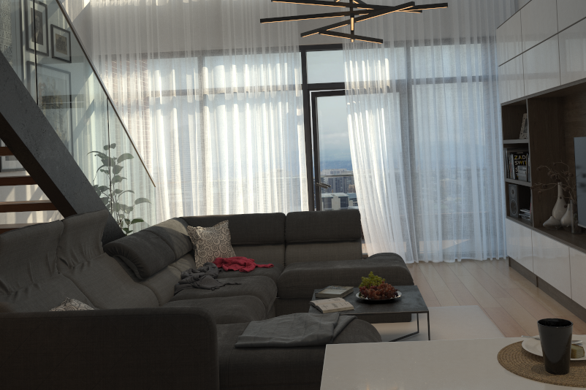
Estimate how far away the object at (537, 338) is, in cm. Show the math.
Endpoints: (521, 337), (582, 342)
Actual span ≈ 13.1 cm
Span in pixels = √((582 − 521)² + (342 − 337)²) = 61 px
Focal length ≈ 650 px
Distance = focal length × actual span ÷ span in pixels = 650 × 13.1 ÷ 61 = 139.6 cm
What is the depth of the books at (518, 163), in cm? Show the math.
Endpoints: (517, 151), (517, 179)
Actual span ≈ 28.5 cm
Span in pixels = 179 − 151 = 28 px
Distance = focal length × actual span ÷ span in pixels = 650 × 28.5 ÷ 28 = 661.6 cm
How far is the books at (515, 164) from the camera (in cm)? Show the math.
Endpoints: (518, 152), (518, 179)
Actual span ≈ 27.3 cm
Span in pixels = 179 − 152 = 27 px
Distance = focal length × actual span ÷ span in pixels = 650 × 27.3 ÷ 27 = 657.2 cm
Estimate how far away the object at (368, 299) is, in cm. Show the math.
Endpoints: (355, 297), (401, 296)
Actual span ≈ 28.8 cm
Span in pixels = √((401 − 355)² + (297 − 296)²) = 46 px
Distance = focal length × actual span ÷ span in pixels = 650 × 28.8 ÷ 46 = 407.0 cm
